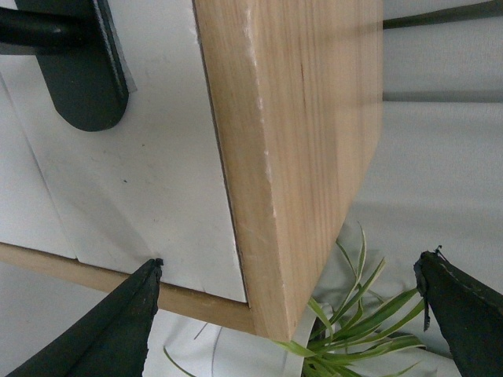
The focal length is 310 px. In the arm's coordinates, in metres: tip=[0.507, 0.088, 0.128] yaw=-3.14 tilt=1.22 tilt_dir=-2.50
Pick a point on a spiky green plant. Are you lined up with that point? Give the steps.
Spiky green plant: at (354, 314)
Going straight down, the gripper lands at: (276, 262)
Error right in the image ≈ 0.389 m
Error up in the image ≈ -0.129 m
Image right, in the arm's axes = (cos(yaw), sin(yaw)) = (cos(-3.14), sin(-3.14)) = (-1.000, -0.002)
Image up, in the arm's axes = (-sin(yaw), cos(yaw)) = (0.002, -1.000)
Move = error right × image right + error up × image up = 0.389 × (-1.000, -0.002) + (-0.129) × (0.002, -1.000) = (-0.389, 0.128) m
Target = tip + move = (0.507, 0.088) + (-0.389, 0.128) = (0.118, 0.216) m
Length of the move = √((-0.389)² + 0.128²) = 0.410 m
Lined up (within 0.02 m)? 0.410 ≥ 0.02, so no
